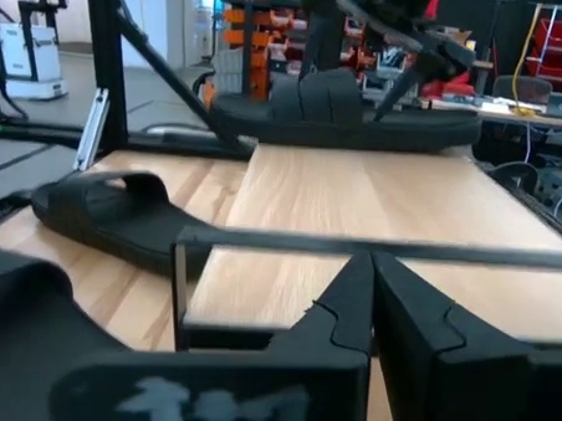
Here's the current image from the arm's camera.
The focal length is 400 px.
The distance from the fingertips to the slide at (x=316, y=116) is 259 mm.
The sideways correction needed to align the end effector with the strap at (x=144, y=184) is 236 mm left.
